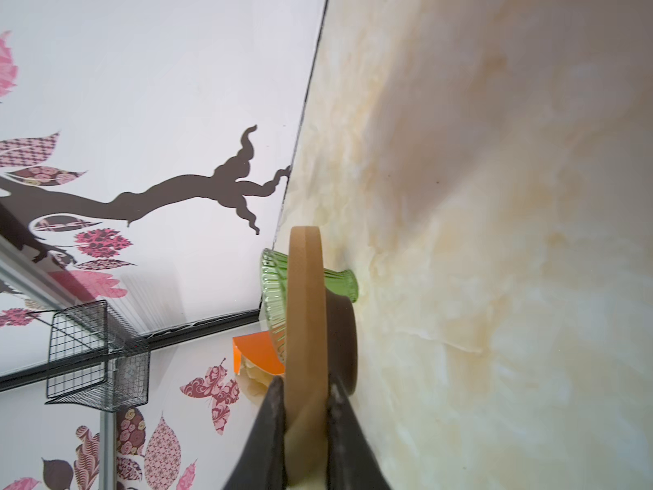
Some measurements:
From the camera, how far is pixel (603, 448)?
11.6 cm
How far away does pixel (236, 327) sit from the point where this was shot?
93.0 cm
Please tell me the depth of pixel (235, 362) as seen from the camera.
37.2 cm
Estimate, in the real 3D scene, the distance from pixel (556, 385) to pixel (567, 185).
7.8 cm
Which has the lower depth value, pixel (48, 139) or pixel (567, 185)?
Pixel (567, 185)
Camera distance of pixel (89, 413)?
71.6 cm
